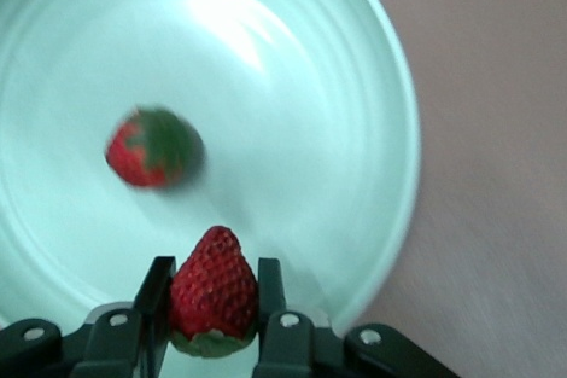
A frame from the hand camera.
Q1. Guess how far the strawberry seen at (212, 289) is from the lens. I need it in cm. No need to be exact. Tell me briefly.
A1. 13 centimeters from the camera.

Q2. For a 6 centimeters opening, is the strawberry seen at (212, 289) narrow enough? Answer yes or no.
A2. yes

